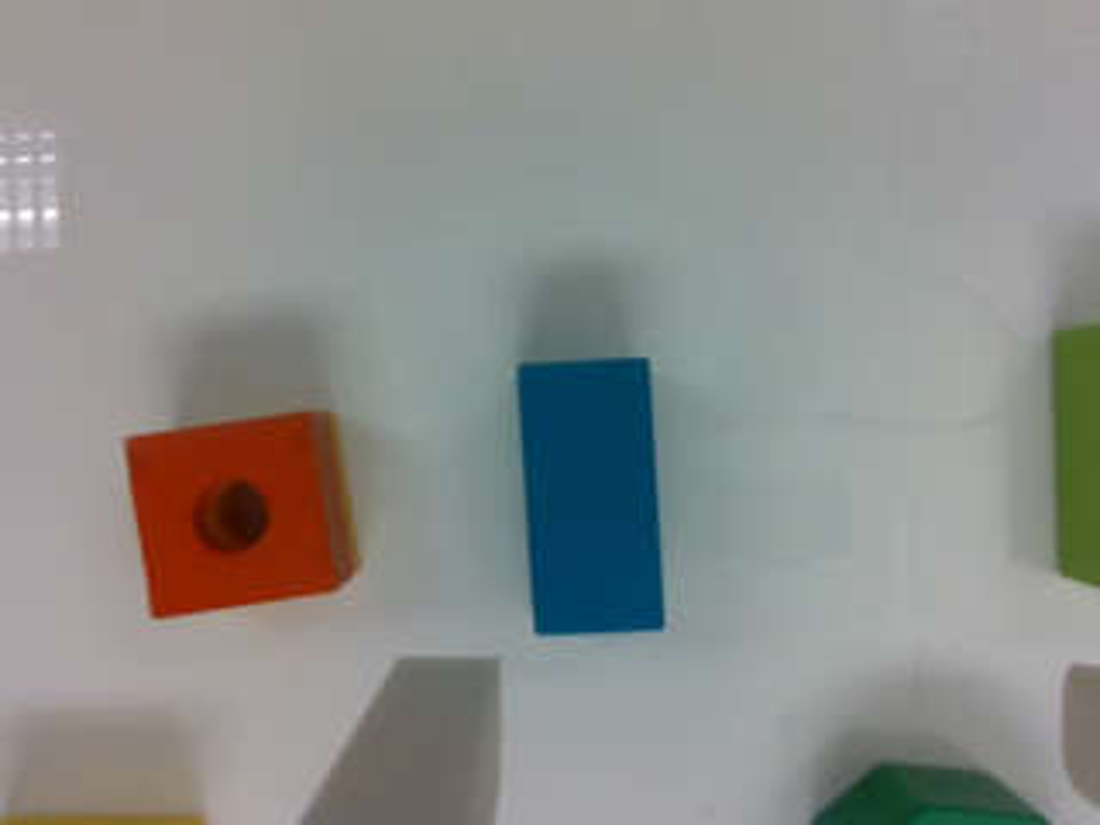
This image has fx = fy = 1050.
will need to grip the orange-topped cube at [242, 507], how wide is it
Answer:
4.5 centimeters or so.
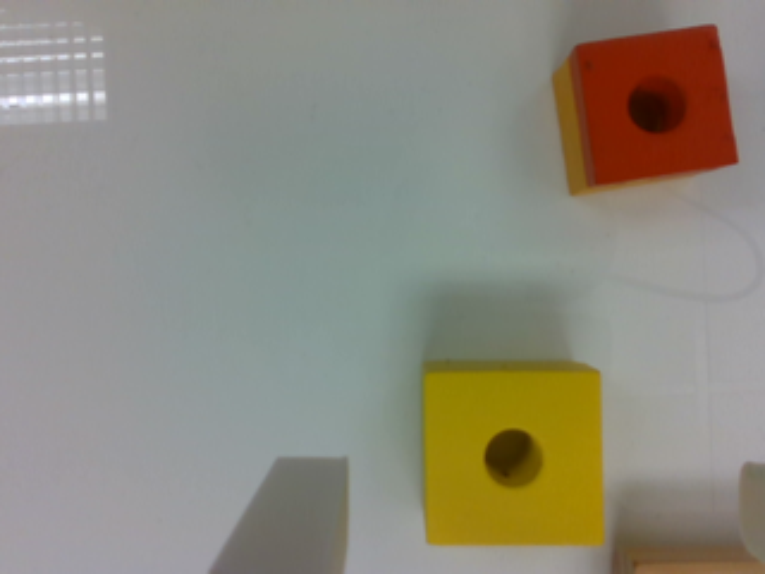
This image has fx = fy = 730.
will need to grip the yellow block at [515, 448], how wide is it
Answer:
4.9 centimeters or so.
